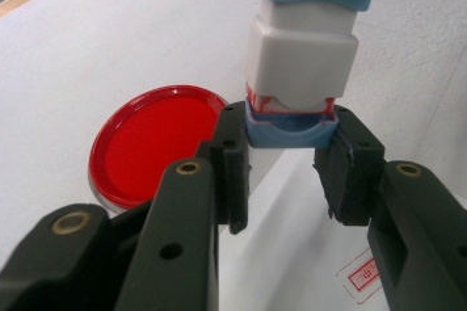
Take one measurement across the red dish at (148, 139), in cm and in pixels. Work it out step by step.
True size ≈ 7.6 cm
Edges: (94, 193), (200, 88)
Apparent size = √((200 - 94)² + (193 - 88)²) = 149 px
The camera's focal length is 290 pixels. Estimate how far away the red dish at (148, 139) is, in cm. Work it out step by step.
Depth = focal length · true size / apparent size = 290 · 7.6 / 149 = 14.8 cm
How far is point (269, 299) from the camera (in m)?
0.11
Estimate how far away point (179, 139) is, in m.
0.15
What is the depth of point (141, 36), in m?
0.23
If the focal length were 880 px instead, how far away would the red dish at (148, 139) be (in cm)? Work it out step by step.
Depth = focal length · true size / apparent size = 880 · 7.6 / 149 = 44.9 cm
